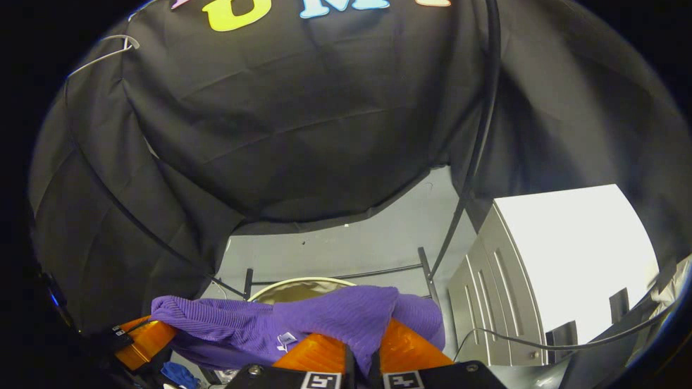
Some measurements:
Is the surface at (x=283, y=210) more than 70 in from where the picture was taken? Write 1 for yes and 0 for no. 0
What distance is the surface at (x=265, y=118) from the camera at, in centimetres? 76.7 cm.
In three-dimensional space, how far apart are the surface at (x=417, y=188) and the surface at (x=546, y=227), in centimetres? 80.1 cm.
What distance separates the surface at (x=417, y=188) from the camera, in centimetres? 107.9 cm.
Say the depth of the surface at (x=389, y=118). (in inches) 33.0 in.
